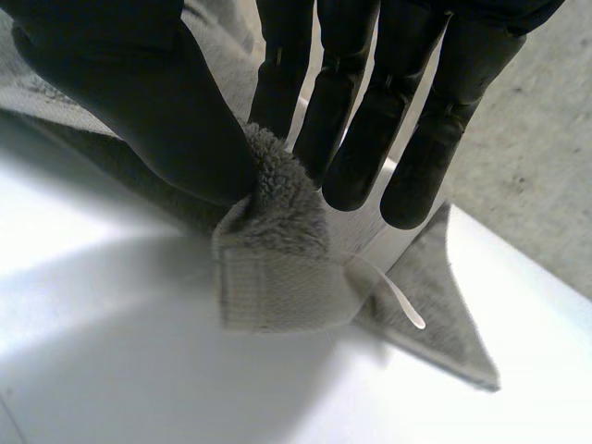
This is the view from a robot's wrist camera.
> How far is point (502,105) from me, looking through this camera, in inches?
about 19.0 in
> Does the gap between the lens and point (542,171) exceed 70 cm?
no
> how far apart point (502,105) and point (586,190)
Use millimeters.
about 147 mm
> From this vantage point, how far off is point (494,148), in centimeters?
about 49.4 cm
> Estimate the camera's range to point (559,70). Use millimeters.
about 445 mm
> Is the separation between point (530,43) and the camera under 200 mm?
no
